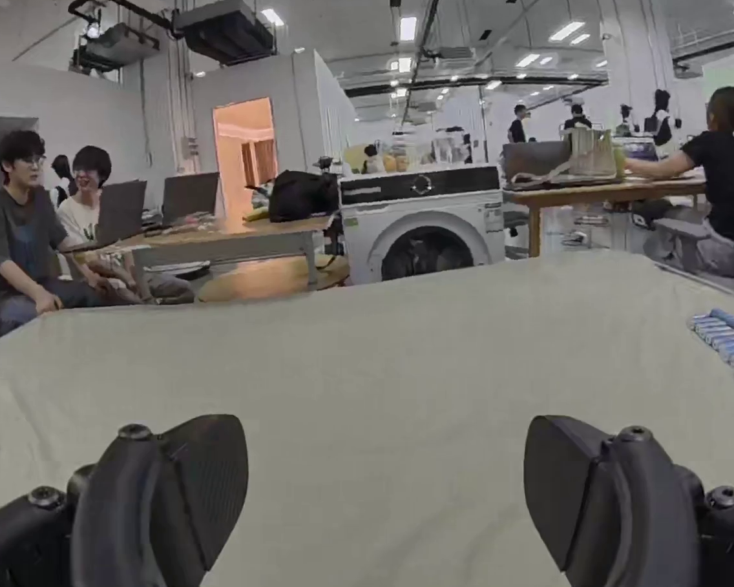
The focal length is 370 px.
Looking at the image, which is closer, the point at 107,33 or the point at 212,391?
the point at 212,391

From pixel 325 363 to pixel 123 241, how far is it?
3.514 feet

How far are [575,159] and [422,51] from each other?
7175 mm

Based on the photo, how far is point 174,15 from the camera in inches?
159.89

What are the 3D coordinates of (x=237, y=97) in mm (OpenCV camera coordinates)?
(-2264, -3282, 5432)

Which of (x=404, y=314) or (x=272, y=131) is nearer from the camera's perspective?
(x=404, y=314)

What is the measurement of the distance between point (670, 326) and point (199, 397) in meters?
0.79

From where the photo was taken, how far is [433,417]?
1.411ft

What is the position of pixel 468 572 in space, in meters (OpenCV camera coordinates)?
(0.076, 0.223, 0.232)

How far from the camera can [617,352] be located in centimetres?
47.0

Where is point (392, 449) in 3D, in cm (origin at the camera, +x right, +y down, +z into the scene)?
(2.7, 17.4, 38.8)

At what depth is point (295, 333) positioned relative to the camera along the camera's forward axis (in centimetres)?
73.8

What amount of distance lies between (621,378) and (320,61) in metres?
6.71

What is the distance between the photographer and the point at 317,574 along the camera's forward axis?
24.8 centimetres

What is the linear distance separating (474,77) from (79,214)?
26.216 ft

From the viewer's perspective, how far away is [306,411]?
0.48 metres

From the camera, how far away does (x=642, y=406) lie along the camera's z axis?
35.1 cm

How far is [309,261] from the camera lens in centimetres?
135.7

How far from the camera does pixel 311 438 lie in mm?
421

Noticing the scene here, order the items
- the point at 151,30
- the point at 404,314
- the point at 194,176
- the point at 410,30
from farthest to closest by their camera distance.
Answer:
1. the point at 410,30
2. the point at 151,30
3. the point at 194,176
4. the point at 404,314

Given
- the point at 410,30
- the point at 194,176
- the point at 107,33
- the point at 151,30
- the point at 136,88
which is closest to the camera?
the point at 194,176

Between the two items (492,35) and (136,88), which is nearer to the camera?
(136,88)

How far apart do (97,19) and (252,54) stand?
2.68 metres
